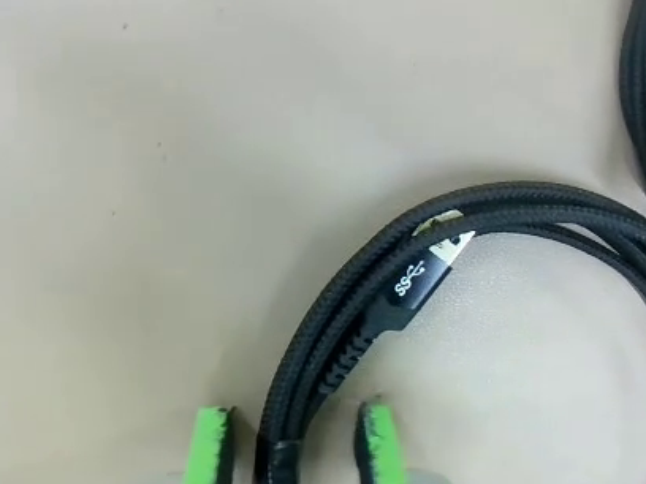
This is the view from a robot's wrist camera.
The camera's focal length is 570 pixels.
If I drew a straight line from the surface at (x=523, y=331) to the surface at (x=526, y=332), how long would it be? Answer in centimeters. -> 0.1 cm.
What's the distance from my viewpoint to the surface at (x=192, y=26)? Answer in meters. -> 0.140 m.
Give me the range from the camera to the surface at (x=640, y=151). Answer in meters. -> 0.146 m.
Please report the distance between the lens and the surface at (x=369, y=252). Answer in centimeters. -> 13.8 cm.
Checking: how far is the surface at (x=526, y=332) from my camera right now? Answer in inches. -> 6.2 in.
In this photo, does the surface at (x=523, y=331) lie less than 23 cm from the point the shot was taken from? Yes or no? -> Yes.
